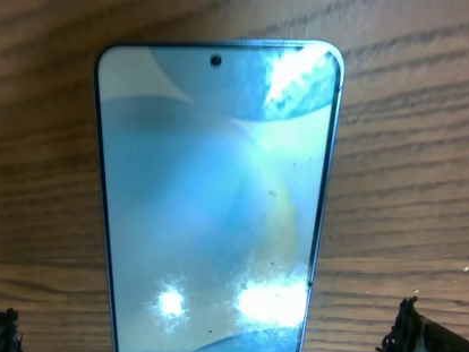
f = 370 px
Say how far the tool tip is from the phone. Something like 4.4 cm.
